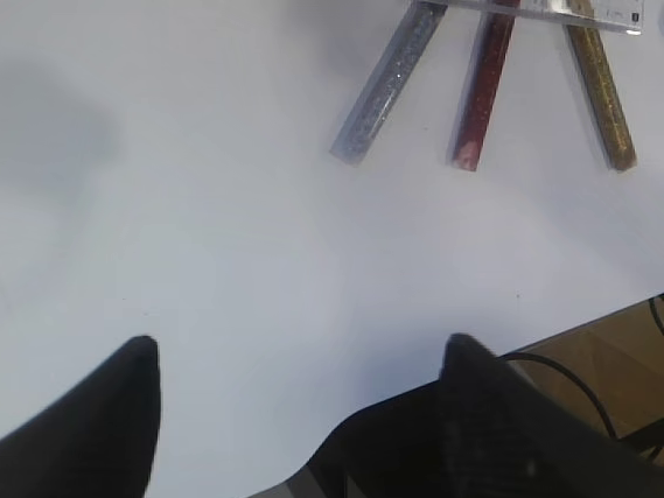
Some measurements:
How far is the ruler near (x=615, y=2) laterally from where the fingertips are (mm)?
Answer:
191 mm to the right.
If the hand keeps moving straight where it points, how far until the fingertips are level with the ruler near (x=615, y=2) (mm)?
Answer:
273 mm.
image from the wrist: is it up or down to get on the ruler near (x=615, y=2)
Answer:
Up.
